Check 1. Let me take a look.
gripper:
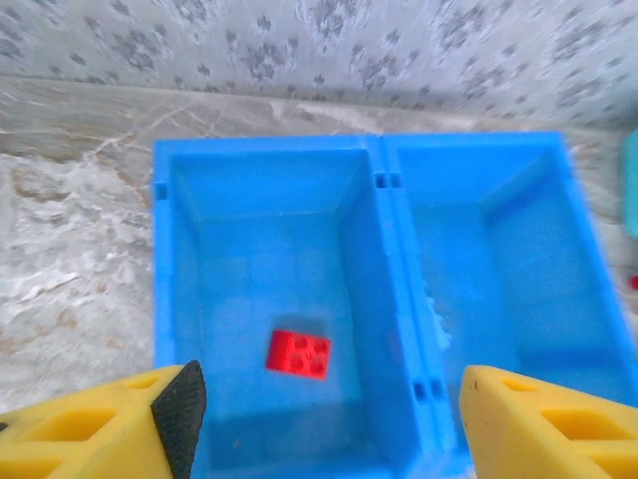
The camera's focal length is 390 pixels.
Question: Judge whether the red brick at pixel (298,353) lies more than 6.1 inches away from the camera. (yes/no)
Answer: Yes.

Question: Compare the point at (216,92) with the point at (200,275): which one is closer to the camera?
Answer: The point at (200,275).

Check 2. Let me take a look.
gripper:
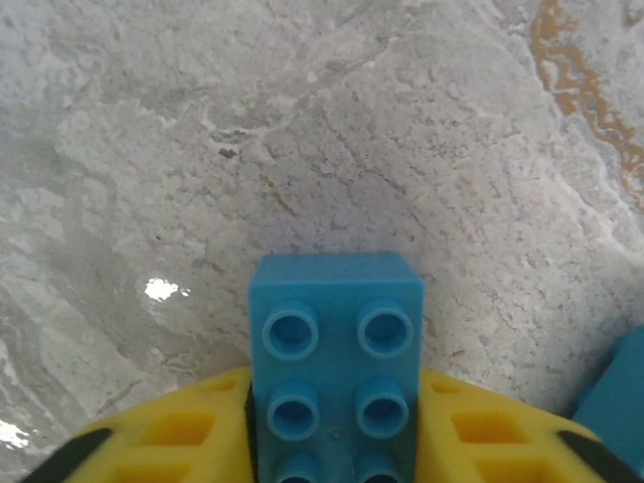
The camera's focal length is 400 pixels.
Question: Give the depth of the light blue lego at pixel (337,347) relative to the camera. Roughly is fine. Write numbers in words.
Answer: Three inches.

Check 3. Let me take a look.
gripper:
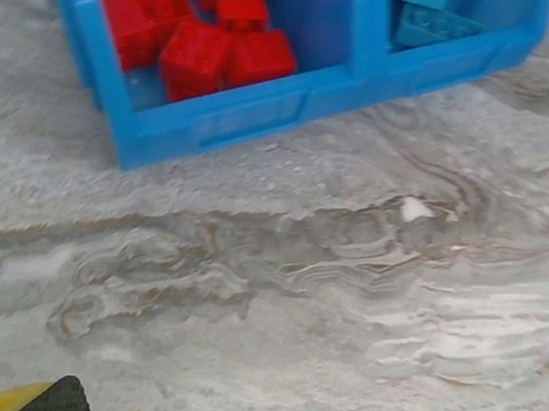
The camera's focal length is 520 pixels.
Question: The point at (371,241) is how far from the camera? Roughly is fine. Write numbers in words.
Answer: Thirteen inches.

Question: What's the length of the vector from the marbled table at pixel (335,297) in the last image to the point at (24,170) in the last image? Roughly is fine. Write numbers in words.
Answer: Eight inches.

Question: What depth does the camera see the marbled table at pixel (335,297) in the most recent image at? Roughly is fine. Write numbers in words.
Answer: Twelve inches.

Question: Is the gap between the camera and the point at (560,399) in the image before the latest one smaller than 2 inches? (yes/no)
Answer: No.

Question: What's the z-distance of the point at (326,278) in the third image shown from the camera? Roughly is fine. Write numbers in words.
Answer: Twelve inches.

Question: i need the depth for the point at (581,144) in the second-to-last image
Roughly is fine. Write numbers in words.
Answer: Three inches.

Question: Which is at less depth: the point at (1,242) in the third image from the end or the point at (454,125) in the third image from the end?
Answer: The point at (1,242) in the third image from the end.

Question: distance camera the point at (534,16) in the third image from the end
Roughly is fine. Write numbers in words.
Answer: Thirteen inches.

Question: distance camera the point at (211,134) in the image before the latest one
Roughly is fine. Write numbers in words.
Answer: Three inches.

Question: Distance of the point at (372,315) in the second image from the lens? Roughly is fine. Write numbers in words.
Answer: Three inches.

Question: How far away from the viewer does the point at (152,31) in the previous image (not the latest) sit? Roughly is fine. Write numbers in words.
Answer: Three inches.

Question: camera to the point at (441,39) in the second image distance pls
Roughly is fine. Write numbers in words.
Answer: Three inches.

